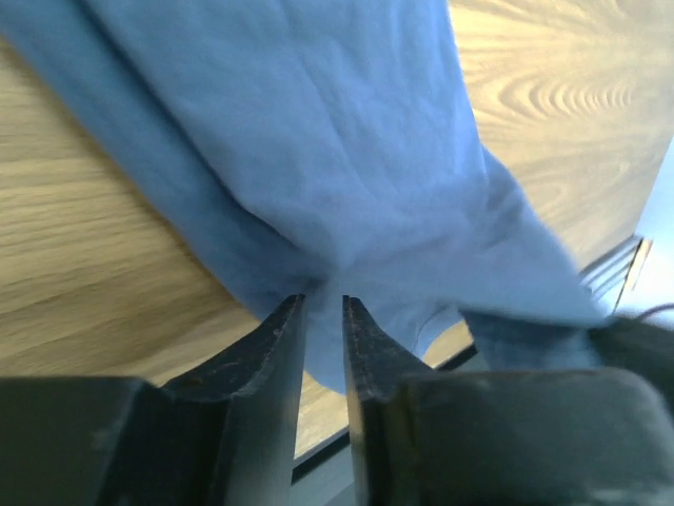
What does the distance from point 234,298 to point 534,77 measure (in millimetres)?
217

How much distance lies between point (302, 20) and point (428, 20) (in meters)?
0.053

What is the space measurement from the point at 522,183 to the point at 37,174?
0.902 ft

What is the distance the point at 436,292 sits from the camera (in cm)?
19.8

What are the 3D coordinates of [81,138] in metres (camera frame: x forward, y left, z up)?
(0.103, 0.065, 0.030)

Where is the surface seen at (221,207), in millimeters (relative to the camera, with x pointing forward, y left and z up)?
(129, 37, 16)

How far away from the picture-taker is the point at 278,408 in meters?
0.080

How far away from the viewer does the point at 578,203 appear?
38.3cm

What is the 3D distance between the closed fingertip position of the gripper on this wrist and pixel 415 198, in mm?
64

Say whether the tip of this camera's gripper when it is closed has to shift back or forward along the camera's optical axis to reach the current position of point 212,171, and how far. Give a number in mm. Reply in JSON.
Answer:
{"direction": "back", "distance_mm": 27}

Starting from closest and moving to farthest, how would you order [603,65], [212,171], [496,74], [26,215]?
[26,215]
[212,171]
[496,74]
[603,65]

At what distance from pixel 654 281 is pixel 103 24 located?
82.4 centimetres

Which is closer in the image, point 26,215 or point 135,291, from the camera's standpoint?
point 26,215

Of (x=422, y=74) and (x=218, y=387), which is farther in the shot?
(x=422, y=74)

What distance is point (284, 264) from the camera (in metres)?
0.152

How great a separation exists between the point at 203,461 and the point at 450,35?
6.38 inches

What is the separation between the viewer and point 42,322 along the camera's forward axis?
11.2 centimetres

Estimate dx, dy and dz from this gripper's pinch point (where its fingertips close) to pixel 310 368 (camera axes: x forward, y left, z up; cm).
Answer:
(4.4, 0.8, -3.5)

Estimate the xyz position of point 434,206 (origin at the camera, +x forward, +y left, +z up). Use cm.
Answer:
(18.9, -4.3, 2.4)

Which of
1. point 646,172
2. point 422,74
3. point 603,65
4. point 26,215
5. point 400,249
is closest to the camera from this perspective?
point 26,215

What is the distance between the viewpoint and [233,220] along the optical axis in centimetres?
13.3

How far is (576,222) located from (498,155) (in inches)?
8.10

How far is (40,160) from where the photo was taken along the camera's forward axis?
0.099 metres

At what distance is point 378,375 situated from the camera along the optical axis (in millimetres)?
76

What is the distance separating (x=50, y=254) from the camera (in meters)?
0.108

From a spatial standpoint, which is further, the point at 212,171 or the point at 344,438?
the point at 344,438

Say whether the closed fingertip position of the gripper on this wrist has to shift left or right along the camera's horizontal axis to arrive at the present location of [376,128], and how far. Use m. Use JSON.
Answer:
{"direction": "right", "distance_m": 0.019}
